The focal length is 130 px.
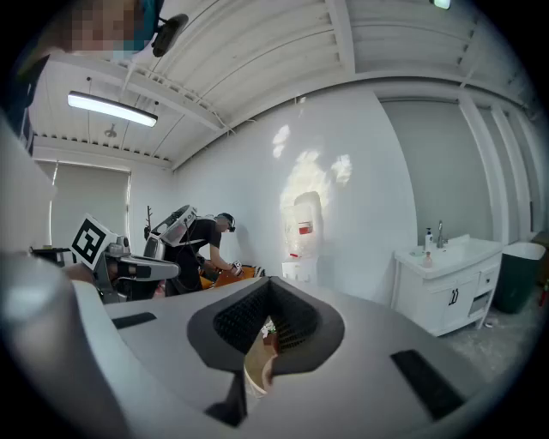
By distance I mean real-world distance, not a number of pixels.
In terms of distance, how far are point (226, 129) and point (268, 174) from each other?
1.114 m

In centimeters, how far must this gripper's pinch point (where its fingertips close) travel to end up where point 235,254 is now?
181.7

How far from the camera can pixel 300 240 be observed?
1.081m

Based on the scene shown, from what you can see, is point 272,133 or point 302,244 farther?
point 272,133

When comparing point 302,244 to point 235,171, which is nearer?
point 302,244

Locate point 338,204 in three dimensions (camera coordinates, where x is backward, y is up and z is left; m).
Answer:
(-1.184, 0.104, -0.630)

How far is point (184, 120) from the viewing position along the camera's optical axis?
1.506 meters

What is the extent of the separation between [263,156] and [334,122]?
3.093 feet

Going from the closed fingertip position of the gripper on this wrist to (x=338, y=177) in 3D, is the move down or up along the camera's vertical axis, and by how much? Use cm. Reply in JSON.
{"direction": "up", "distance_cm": 43.2}

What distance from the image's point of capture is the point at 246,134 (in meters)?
1.718

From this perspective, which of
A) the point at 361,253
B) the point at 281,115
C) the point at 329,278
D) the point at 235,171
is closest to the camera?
the point at 361,253

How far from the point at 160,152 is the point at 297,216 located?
3137mm

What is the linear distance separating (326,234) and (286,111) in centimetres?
161.3

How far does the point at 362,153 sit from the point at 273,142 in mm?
1043

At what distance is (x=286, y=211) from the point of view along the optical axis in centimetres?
113.9

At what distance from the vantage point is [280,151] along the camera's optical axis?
147.0cm

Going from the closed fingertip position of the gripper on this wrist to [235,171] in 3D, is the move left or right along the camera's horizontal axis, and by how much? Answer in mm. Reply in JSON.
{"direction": "left", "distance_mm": 554}

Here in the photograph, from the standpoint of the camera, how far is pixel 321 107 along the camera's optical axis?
1226 millimetres

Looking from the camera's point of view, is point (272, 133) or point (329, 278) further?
point (272, 133)

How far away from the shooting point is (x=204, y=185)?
2.132 metres

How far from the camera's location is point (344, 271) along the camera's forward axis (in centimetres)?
113.6

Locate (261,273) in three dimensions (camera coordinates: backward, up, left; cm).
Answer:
(-150.7, -71.5, 15.6)

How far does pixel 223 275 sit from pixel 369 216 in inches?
70.27

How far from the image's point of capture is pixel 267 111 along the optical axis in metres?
1.557

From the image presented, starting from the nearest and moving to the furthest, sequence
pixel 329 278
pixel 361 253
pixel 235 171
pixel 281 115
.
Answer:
pixel 361 253, pixel 329 278, pixel 281 115, pixel 235 171

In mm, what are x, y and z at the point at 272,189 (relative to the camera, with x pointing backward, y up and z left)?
(-1516, 311, 19)

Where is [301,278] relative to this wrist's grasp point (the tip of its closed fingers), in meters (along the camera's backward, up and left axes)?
(-0.927, -0.491, -0.244)
